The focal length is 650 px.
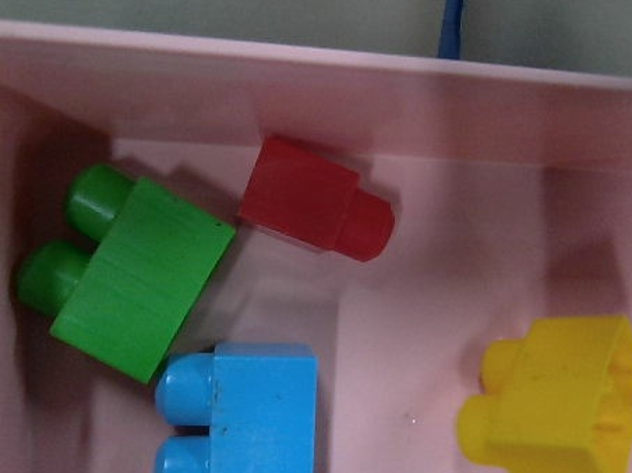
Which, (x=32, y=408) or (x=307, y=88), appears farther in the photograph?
(x=32, y=408)

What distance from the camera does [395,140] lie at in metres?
0.25

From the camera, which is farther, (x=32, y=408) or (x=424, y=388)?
(x=424, y=388)

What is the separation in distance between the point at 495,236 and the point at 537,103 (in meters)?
0.10

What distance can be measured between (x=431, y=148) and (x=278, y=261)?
0.257 feet

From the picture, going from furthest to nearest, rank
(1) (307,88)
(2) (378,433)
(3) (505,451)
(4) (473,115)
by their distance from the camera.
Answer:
1. (2) (378,433)
2. (3) (505,451)
3. (4) (473,115)
4. (1) (307,88)

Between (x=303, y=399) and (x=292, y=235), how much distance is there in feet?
0.20

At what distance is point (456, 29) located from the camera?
28.3 centimetres

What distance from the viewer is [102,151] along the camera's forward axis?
25.9cm

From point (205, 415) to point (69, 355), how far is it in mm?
63

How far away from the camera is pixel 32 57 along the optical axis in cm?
17.0

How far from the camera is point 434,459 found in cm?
27.8

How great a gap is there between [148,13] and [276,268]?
11.4cm

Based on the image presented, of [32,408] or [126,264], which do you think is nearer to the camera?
[126,264]

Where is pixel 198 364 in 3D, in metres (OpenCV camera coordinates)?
(-0.043, 0.047, 0.236)

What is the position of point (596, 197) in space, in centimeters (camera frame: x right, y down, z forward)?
(12.7, -1.8, 29.1)

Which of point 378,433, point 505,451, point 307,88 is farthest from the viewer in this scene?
point 378,433

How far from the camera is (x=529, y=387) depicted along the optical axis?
251 millimetres

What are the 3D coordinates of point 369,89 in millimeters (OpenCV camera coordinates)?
(15, -42, 187)

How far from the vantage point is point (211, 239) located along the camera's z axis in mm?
234

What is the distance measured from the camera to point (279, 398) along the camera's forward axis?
0.23 m

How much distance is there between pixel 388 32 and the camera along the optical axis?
27.9 cm

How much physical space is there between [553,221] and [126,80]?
0.632 feet
